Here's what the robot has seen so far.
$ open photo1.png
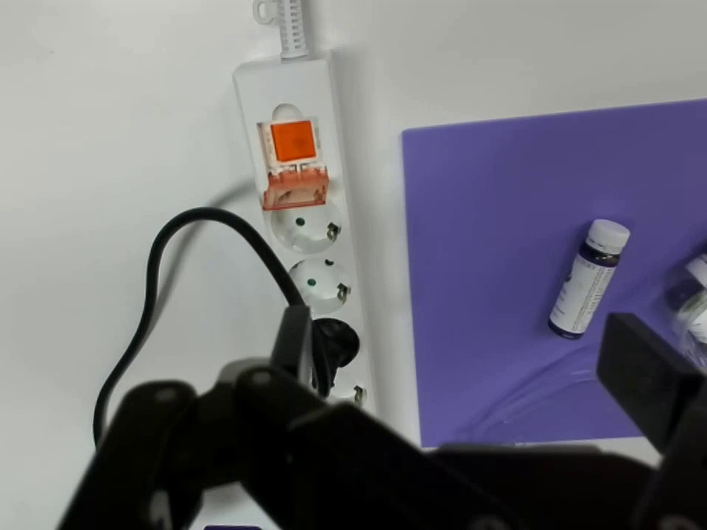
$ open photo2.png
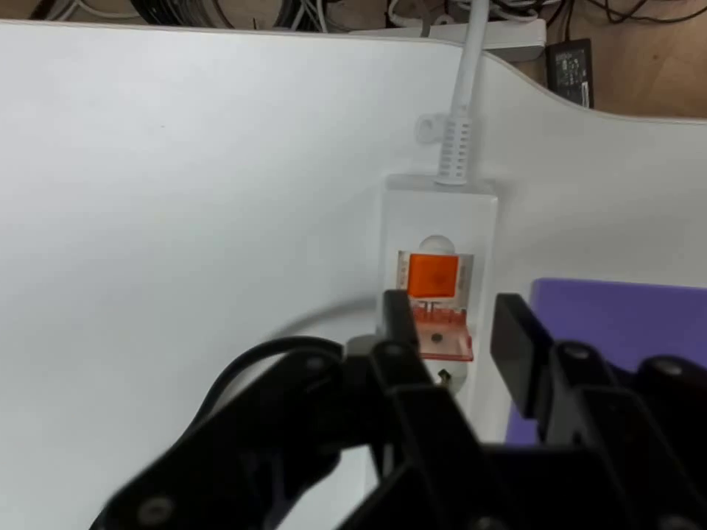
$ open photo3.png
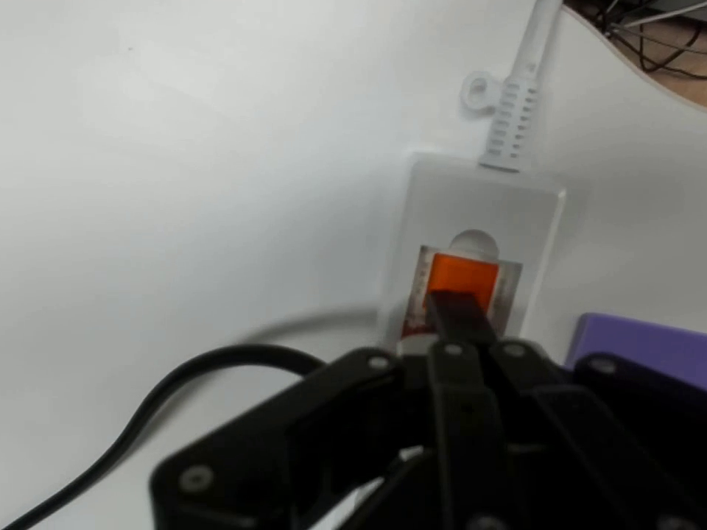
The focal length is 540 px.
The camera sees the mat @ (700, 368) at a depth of 22 centimeters.
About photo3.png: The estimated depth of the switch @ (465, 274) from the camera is 18 centimeters.
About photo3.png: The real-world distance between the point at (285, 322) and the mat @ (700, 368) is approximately 17 centimeters.
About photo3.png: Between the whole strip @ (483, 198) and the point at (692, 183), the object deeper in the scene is the point at (692, 183).
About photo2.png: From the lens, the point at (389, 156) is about 26 centimeters away.
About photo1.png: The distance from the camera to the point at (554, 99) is 31 centimeters.
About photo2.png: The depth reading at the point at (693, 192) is 26 centimeters.
